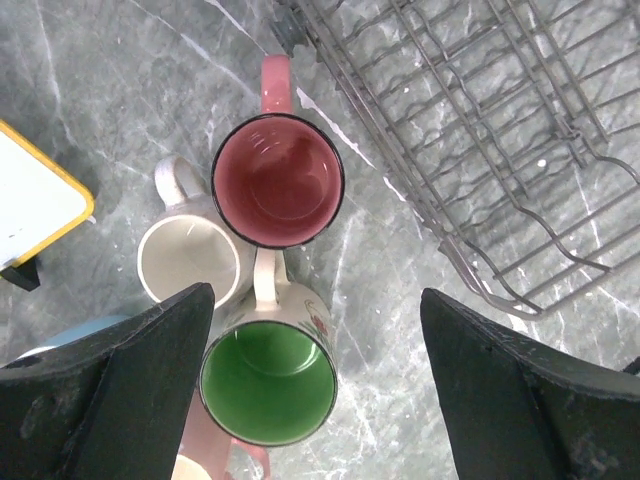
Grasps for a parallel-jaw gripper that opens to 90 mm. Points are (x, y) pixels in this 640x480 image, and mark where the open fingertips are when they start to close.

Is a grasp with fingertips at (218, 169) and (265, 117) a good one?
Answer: No

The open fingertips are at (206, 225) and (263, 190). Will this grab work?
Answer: Yes

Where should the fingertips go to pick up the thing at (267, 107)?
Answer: [[207, 181], [308, 103]]

